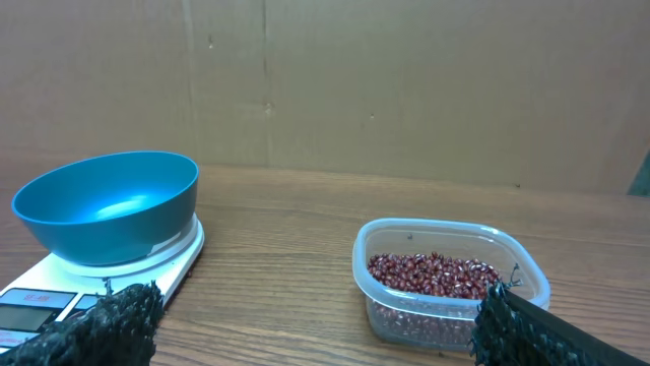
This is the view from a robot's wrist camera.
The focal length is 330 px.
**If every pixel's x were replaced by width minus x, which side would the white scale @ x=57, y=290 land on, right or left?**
right

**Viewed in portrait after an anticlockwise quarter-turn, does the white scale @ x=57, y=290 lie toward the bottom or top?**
bottom

